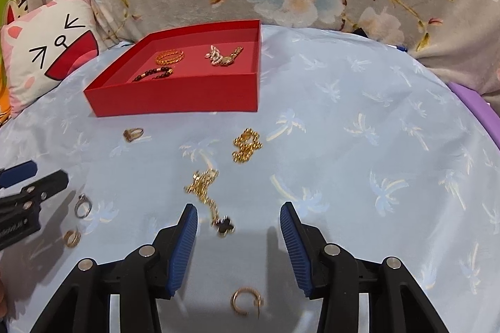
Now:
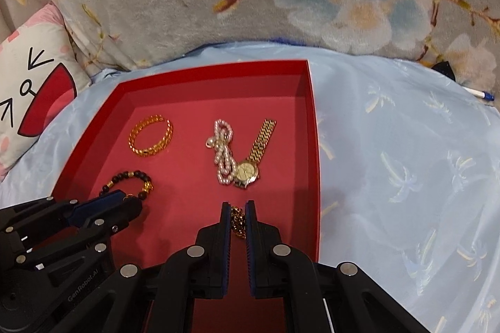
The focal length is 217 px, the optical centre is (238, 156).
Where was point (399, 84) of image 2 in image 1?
[318, 36]
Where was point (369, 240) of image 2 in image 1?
[293, 79]
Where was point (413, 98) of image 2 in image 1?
[325, 40]
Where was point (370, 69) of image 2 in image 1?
[301, 31]
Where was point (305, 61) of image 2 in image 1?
[259, 20]
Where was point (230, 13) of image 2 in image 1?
[219, 4]
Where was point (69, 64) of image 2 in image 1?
[95, 33]
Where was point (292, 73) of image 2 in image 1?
[252, 27]
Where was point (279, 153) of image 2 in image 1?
[244, 56]
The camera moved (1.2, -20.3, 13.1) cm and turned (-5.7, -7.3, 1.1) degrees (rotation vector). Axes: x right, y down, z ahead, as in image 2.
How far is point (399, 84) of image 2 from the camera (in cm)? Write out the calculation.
In image 1: (318, 36)
Lens distortion: too large to triangulate
Depth ≈ 19.8 cm
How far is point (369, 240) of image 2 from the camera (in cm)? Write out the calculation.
In image 1: (293, 79)
Lens distortion: too large to triangulate
Depth ≈ 13.2 cm
